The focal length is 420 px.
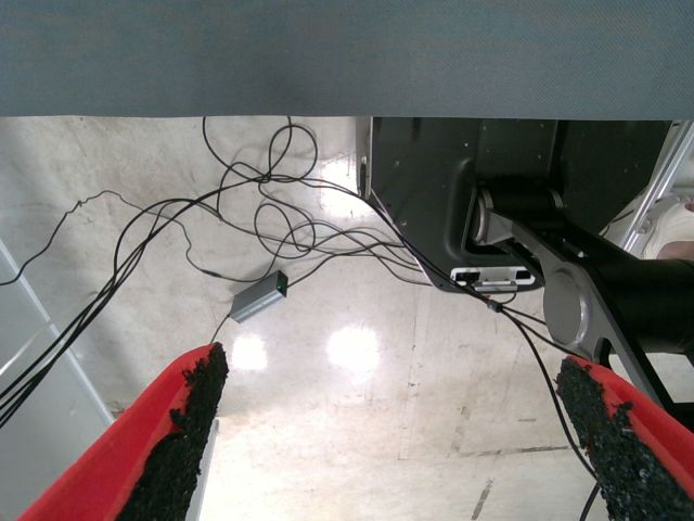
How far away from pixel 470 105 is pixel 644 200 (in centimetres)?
125.2

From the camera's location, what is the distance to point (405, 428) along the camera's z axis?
2168 mm

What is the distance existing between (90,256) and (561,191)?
1.388 metres

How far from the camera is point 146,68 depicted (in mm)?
189

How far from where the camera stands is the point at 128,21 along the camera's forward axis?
0.178 m

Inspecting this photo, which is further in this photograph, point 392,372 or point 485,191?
point 392,372

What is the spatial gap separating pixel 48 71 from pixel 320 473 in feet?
8.620

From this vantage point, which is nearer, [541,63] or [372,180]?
[541,63]

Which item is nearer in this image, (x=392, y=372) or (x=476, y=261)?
(x=476, y=261)

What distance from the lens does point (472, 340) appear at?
1.734 meters

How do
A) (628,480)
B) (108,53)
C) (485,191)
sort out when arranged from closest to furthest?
(628,480) < (108,53) < (485,191)

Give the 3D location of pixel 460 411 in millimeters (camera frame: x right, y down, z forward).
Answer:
(527, 732, 2090)

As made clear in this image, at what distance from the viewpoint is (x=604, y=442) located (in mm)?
80

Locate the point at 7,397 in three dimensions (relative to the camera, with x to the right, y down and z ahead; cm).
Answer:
(-60.0, 23.0, 72.2)

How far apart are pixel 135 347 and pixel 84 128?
2.975 feet

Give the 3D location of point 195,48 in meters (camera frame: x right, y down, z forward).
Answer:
(-0.070, -0.096, 0.185)

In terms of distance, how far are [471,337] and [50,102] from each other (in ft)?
5.528

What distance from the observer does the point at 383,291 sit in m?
1.526

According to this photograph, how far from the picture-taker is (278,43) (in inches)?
7.34

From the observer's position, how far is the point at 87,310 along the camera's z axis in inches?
28.89

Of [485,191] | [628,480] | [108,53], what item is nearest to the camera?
[628,480]

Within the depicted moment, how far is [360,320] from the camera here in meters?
1.620

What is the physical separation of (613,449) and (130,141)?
1.280m
